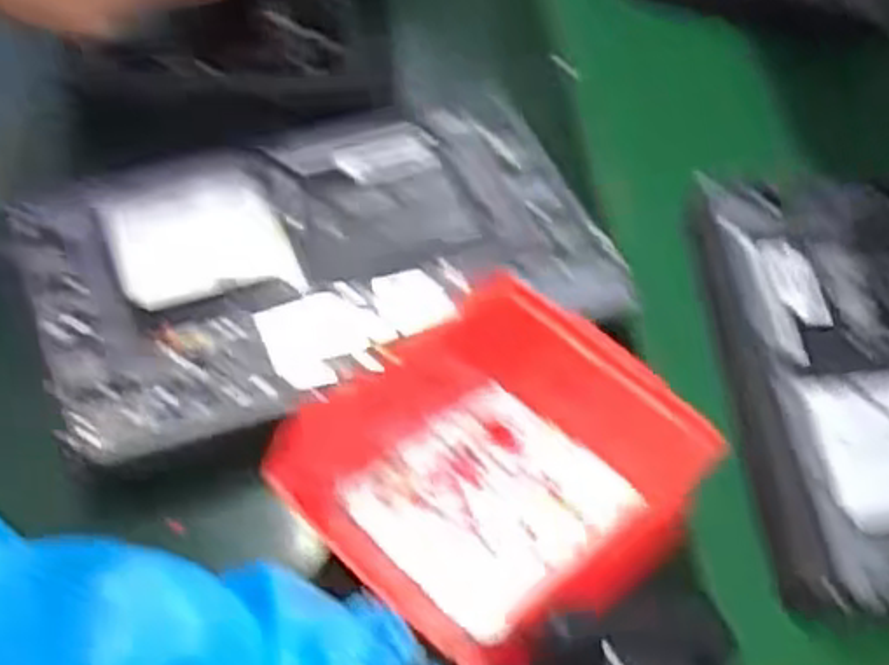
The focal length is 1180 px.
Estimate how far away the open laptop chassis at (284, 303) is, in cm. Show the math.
Edge pixels: (44, 370), (592, 217)
Real size: about 27.1 cm
Size in pixels = sqrt((592 - 44)^2 + (370 - 217)^2) = 569 px
Distance = focal length * real size / size in pixels = 1180 * 27.1 / 569 = 56.2 cm
